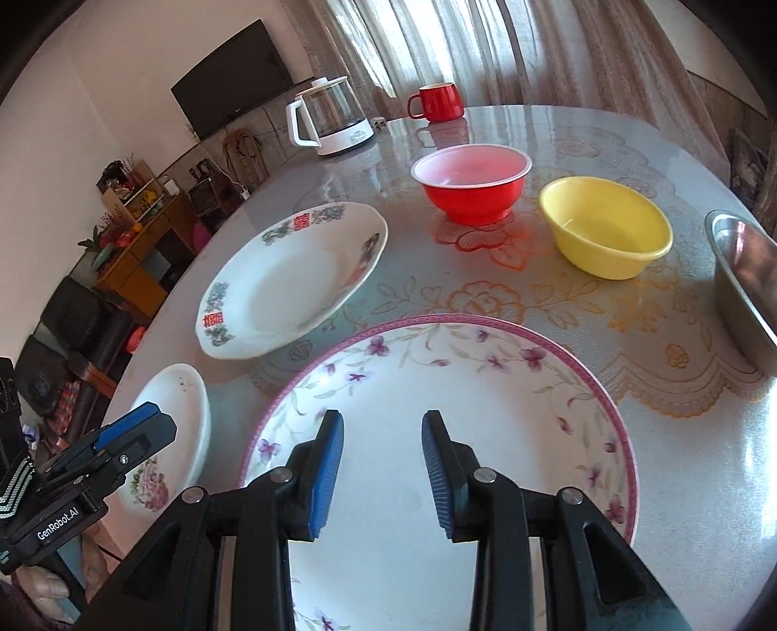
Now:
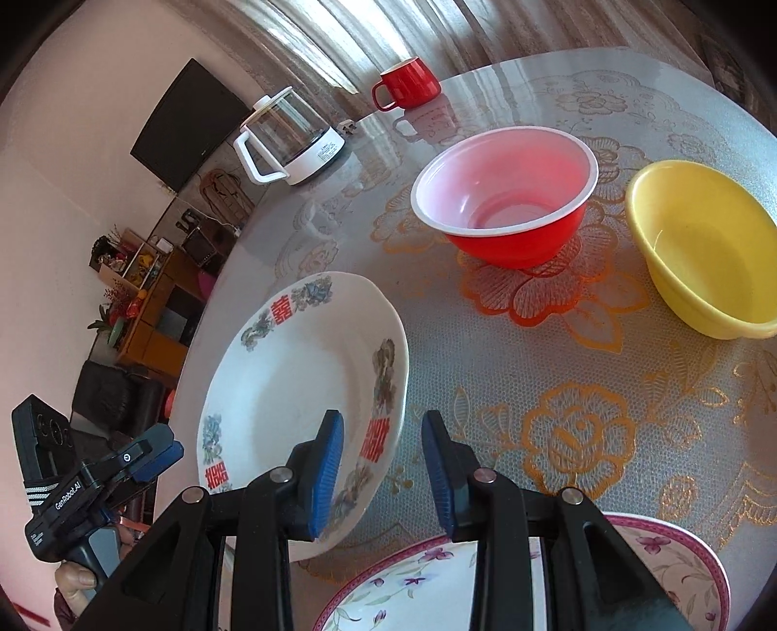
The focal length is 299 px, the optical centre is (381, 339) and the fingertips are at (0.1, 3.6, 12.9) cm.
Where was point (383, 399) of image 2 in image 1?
[364, 259]
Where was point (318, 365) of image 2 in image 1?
[317, 258]
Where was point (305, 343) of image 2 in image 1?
[310, 246]
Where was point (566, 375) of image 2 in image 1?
[483, 277]
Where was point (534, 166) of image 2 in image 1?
[498, 169]
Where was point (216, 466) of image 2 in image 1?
[215, 314]
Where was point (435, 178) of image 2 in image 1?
[431, 162]
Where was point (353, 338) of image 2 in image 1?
[349, 242]
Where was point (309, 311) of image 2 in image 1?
[322, 224]
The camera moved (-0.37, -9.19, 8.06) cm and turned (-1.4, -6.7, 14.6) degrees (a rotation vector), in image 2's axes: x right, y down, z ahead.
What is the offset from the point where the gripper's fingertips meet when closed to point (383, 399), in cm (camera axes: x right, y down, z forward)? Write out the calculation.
In image 1: (364, 259)
Lens distortion: small
Without the rotation = (364, 259) rotated by (1.4, 6.7, -14.6) degrees = (378, 254)
Shift in y = 254 − 399 = -145 px
Pixels from centre = 254 − 339 = -85 px
Depth = (focal length × move down − pixels from centre × move ahead) / shift = (299 × (-9.19) − (-85) × 8.06) / (-145) = (-2747.81 − (-685.1)) / (-145) = -2062.71 / (-145) = 14.2 cm
Right of the camera = (x − centre x) × depth / focal length = (383 − 381) × 14.2 / 299 = 0.1 cm
Down from the camera = (y − centre y) × depth / focal length = (399 − 339) × 14.2 / 299 = 2.8 cm
From the fingertips = (right, down, depth) − fingertips = (0.1, 2.8, 14.2) − (0.1, 3.6, 12.9) = (0.0, -0.8, 1.3) cm
Between the fingers? maybe
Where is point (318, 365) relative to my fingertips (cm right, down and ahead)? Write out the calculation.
In image 1: (317, 258)
Lens distortion: small
Without the rotation = (317, 258) rotated by (1.4, 6.7, -14.6) degrees = (333, 266)
Shift in y = 266 − 365 = -99 px
Pixels from centre = 266 − 339 = -73 px
Depth = (focal length × move down − pixels from centre × move ahead) / shift = (299 × (-9.19) − (-73) × 8.06) / (-99) = (-2747.81 − (-588.38)) / (-99) = -2159.43 / (-99) = 21.8 cm
Right of the camera = (x − centre x) × depth / focal length = (318 − 381) × 21.8 / 299 = -4.6 cm
Down from the camera = (y − centre y) × depth / focal length = (365 − 339) × 21.8 / 299 = 1.9 cm
From the fingertips = (right, down, depth) − fingertips = (-4.6, 1.9, 21.8) − (0.1, 3.6, 12.9) = (-4.7, -1.7, 8.9) cm
Between the fingers? no
